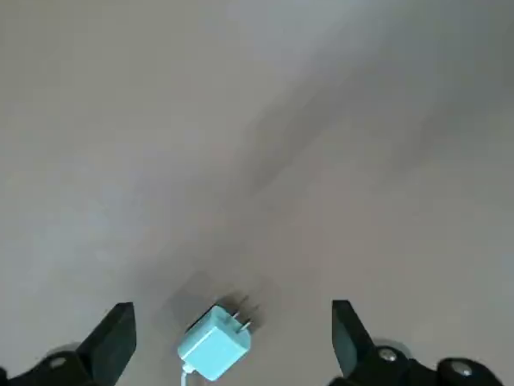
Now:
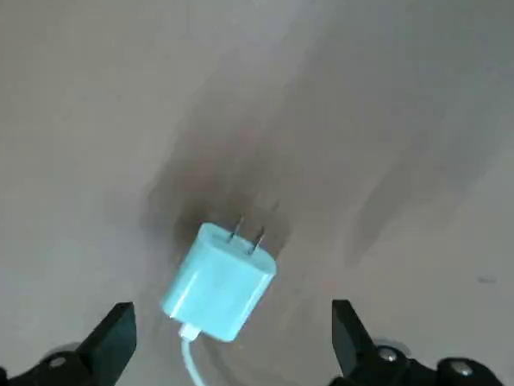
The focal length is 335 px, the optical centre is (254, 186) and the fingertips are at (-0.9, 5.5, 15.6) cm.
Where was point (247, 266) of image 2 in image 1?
[232, 341]
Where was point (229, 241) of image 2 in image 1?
[226, 322]
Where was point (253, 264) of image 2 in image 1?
[236, 341]
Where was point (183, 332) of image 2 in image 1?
[184, 367]
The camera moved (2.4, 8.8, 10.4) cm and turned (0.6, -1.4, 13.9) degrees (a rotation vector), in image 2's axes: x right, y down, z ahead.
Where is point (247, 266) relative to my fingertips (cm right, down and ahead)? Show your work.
Same point in image 1: (232, 341)
Lens distortion: small
Corrected for the turn = (232, 341) rotated by (-0.6, 1.4, -13.9) degrees = (279, 345)
Disparity in y = 345 - 266 = 79 px
Pixels from centre = 345 - 186 = 159 px
Depth = (focal length * move down - pixels from centre * move ahead) / disparity = (335 * 8.8 - 159 * 10.4) / 79 = (2948 - 1653.6) / 79 = 1294.4 / 79 = 16.4 cm
Right of the camera = (x - centre x) * depth / focal length = (247 - 254) * 16.4 / 335 = -0.3 cm
Down from the camera = (y - centre y) * depth / focal length = (266 - 186) * 16.4 / 335 = 3.9 cm
Offset = (right, down, depth) - fingertips = (-0.3, 3.9, 16.4) - (-0.9, 5.5, 15.6) = (0.6, -1.6, 0.8) cm
Between the fingers? maybe
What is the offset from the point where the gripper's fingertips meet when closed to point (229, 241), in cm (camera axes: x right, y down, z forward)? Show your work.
Same point in image 1: (226, 322)
Lens distortion: small
Corrected for the turn = (226, 322) rotated by (-0.6, 1.4, -13.9) degrees = (268, 328)
Disparity in y = 328 - 241 = 87 px
Pixels from centre = 328 - 186 = 142 px
Depth = (focal length * move down - pixels from centre * move ahead) / disparity = (335 * 8.8 - 142 * 10.4) / 87 = (2948 - 1476.8) / 87 = 1471.2 / 87 = 16.9 cm
Right of the camera = (x - centre x) * depth / focal length = (229 - 254) * 16.9 / 335 = -1.3 cm
Down from the camera = (y - centre y) * depth / focal length = (241 - 186) * 16.9 / 335 = 2.8 cm
Offset = (right, down, depth) - fingertips = (-1.3, 2.8, 16.9) - (-0.9, 5.5, 15.6) = (-0.4, -2.7, 1.3) cm
Between the fingers? no
